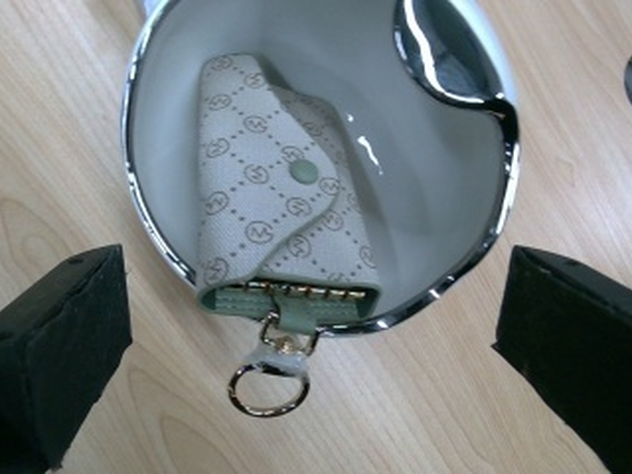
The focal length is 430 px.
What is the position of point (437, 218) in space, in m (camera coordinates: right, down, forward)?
(0.046, -0.007, 0.169)

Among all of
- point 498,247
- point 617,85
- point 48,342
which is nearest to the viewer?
point 48,342

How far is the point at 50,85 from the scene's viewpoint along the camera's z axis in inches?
7.47

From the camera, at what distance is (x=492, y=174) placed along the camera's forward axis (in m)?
0.143

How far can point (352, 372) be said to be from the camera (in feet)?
0.765

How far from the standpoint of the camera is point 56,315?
6.4 centimetres

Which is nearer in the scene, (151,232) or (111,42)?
(151,232)

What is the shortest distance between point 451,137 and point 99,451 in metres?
0.203

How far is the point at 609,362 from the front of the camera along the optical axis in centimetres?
7.2

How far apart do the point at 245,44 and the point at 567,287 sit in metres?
0.151

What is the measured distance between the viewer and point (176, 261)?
0.457 ft

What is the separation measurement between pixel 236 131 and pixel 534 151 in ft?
0.686

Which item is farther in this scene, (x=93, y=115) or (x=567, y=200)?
(x=567, y=200)

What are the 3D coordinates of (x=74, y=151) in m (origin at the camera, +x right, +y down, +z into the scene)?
(-0.114, -0.041, 0.192)

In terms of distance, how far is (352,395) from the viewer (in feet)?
0.764

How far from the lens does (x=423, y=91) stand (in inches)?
4.76

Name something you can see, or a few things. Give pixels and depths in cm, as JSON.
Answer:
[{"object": "patterned key pouch", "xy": [273, 186], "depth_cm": 14.2}, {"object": "white bowl", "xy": [439, 198], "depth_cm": 16.8}]

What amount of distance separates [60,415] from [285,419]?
0.171 metres
